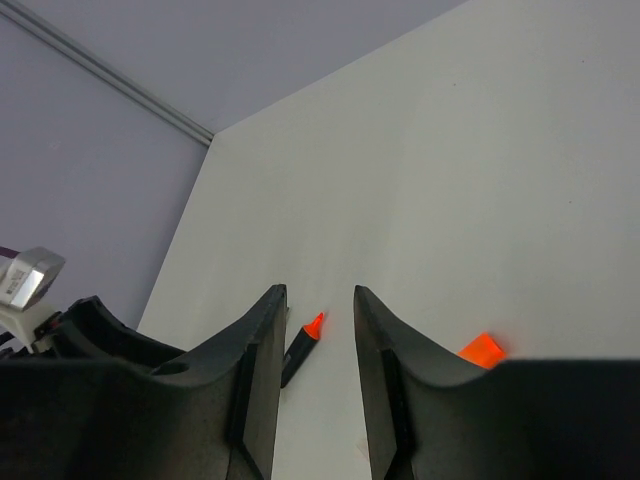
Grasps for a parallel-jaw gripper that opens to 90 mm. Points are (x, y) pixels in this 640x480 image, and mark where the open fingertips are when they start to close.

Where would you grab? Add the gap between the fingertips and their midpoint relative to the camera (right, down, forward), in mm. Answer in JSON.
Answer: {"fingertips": [[295, 327], [322, 358]], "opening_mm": 65, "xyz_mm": [-18, 114, 456]}

